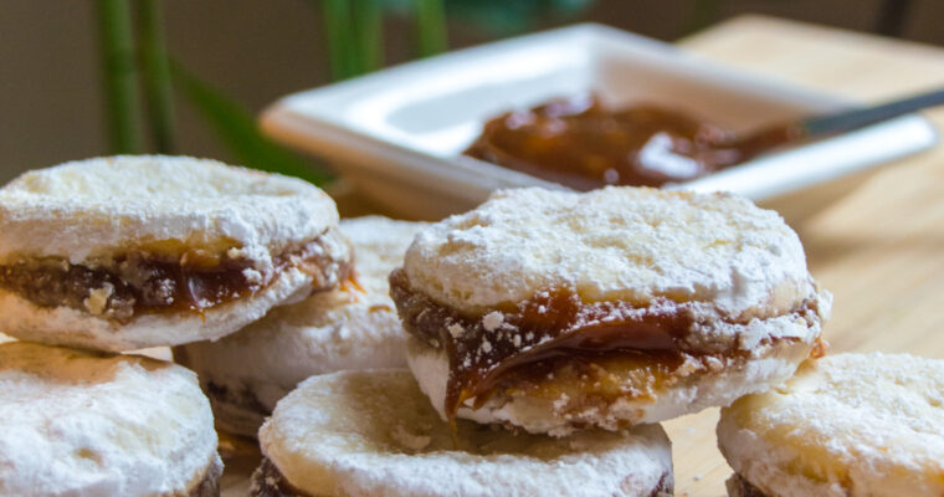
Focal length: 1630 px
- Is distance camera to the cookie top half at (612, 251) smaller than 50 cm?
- yes
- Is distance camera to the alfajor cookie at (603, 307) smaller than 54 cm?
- yes
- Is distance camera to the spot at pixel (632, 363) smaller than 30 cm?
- yes
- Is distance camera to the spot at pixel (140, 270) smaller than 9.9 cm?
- no
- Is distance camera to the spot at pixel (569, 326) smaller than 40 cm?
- yes
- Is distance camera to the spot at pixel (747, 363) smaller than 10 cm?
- no
